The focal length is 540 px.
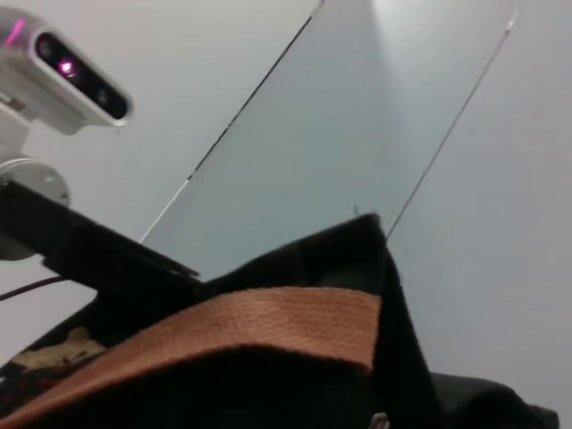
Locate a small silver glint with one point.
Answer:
(381, 418)

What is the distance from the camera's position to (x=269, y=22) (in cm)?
96.2

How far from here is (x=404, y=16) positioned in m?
0.941

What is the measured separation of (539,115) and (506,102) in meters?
0.052

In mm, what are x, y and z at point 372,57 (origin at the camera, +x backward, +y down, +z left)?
(-919, -268, -136)

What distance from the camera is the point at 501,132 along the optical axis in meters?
0.739

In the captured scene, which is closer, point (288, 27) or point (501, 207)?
point (501, 207)

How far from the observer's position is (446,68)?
0.843 m

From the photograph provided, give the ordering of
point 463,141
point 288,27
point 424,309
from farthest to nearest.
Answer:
point 288,27
point 463,141
point 424,309

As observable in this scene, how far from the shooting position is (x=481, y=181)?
0.707m

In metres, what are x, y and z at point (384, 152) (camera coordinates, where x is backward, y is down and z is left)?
(-0.796, -0.093, -0.136)

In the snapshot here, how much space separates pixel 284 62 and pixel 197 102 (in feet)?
0.670

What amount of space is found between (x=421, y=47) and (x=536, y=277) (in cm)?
44.4

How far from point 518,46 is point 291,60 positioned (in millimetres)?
387

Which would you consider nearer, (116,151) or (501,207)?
(501,207)

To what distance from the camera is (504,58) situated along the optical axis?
31.89 inches

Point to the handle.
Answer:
(222,330)

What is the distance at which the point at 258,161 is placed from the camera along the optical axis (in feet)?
2.903

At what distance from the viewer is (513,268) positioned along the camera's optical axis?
0.626 meters
